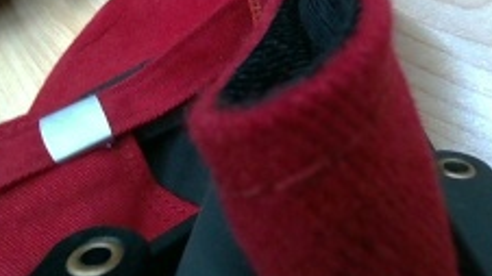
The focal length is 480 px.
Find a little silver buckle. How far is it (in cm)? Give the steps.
Position in the image: (72, 129)
Opposite edges: (44, 144), (105, 114)
Span in the image = sqrt((105 - 44)^2 + (144 - 114)^2) = 68 px
True span ≈ 2.8 cm
Depth = focal length * true span / span in the image = 480 * 2.8 / 68 = 19.8 cm
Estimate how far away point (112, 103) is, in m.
0.207
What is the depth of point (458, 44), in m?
0.192
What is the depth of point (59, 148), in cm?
20.1
